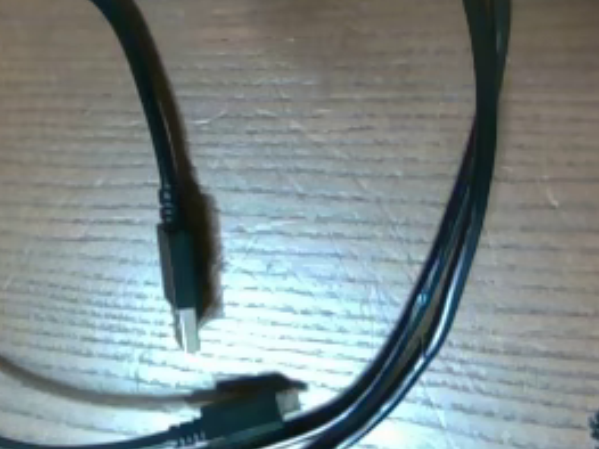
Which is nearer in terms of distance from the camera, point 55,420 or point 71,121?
point 71,121

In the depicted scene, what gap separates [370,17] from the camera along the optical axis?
7.00 inches

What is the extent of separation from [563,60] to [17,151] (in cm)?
14.2

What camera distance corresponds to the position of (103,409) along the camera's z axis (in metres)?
0.215

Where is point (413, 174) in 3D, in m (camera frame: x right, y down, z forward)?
(0.027, -0.013, 0.186)

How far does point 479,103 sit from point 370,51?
0.028m

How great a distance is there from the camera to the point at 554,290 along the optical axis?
18.7cm

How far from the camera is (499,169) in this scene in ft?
0.598

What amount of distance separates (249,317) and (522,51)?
0.096 m

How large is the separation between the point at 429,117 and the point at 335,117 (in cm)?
2.2

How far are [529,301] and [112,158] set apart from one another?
0.369ft

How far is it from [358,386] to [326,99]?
76mm

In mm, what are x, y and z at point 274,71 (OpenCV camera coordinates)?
(-7, -38, 184)

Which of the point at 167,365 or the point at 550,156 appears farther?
the point at 167,365

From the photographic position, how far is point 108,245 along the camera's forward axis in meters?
0.202

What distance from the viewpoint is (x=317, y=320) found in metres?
0.198

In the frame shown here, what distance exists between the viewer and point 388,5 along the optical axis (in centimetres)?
17.7

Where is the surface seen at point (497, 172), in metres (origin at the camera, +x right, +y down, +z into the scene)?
(0.047, -0.013, 0.183)

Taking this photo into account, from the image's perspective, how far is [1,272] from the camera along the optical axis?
210 millimetres

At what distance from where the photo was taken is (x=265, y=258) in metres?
0.196

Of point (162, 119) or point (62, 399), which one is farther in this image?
point (62, 399)
